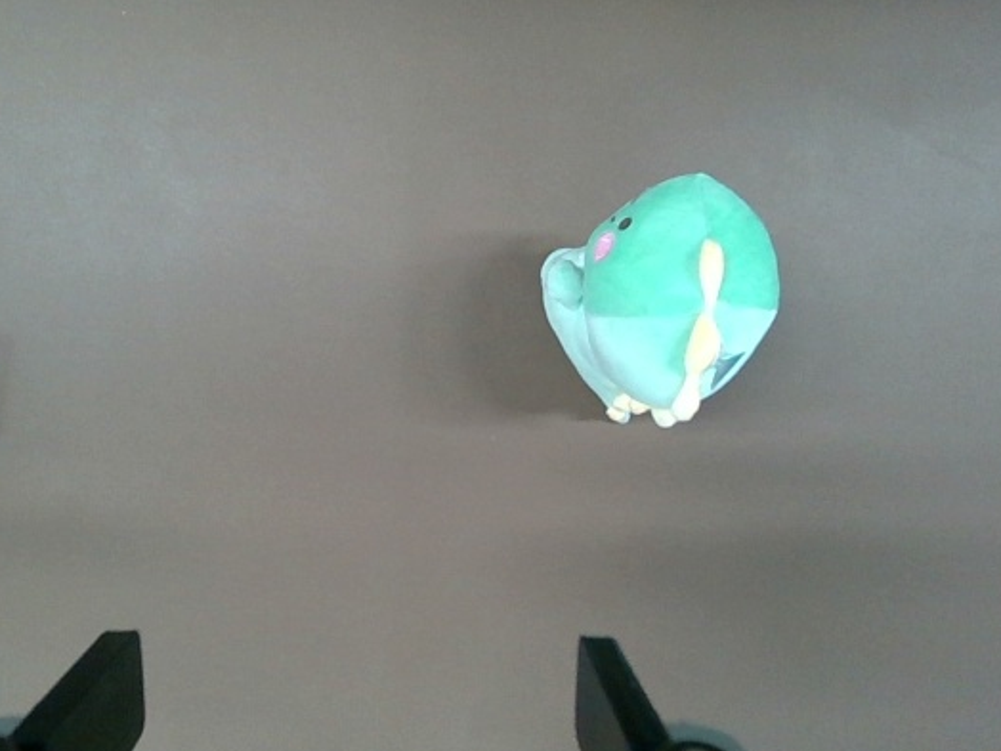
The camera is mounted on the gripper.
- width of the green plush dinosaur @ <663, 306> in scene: 111 mm
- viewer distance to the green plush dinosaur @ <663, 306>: 384 mm
